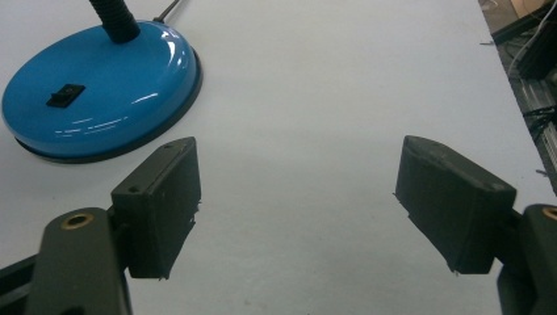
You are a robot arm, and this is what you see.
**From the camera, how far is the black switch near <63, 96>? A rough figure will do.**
About 18 cm

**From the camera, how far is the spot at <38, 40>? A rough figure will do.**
About 29 cm

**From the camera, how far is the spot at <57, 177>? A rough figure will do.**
About 18 cm

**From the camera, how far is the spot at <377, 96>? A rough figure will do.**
About 20 cm

